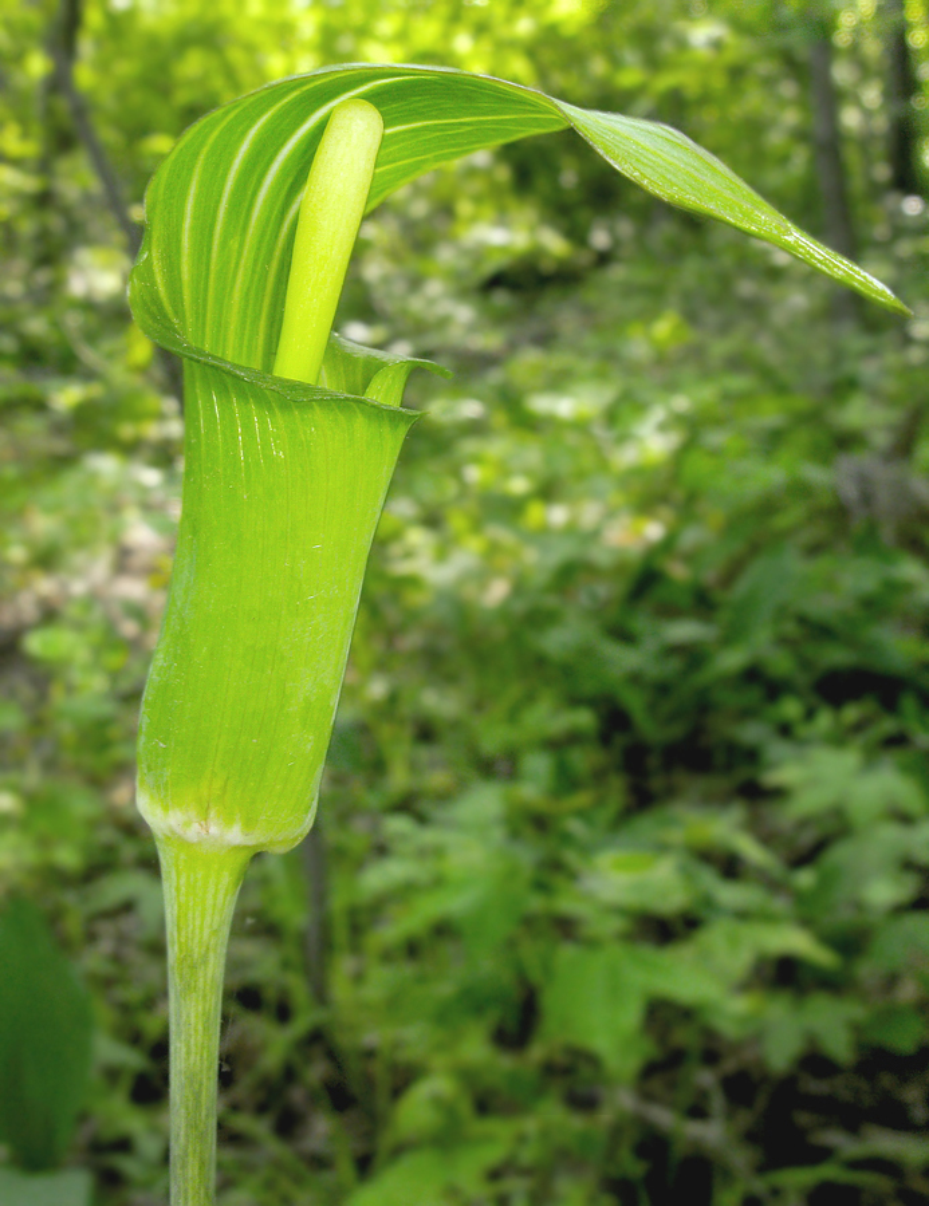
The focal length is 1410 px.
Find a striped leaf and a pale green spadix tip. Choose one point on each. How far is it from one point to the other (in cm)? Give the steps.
Striped leaf: at (426, 130), depth ≈ 15.9 cm
Pale green spadix tip: at (327, 236), depth ≈ 15.3 cm
Difference in the image plane ≈ 1.7 cm
Depth difference = 15.9 - 15.3 = 0.6 cm
Total distance = √(difference in the image plane² + depth difference²) = √(1.7² + 0.6²) = 1.8 cm
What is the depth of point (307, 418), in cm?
15.1
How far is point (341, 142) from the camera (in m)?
0.150
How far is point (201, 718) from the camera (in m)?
0.151
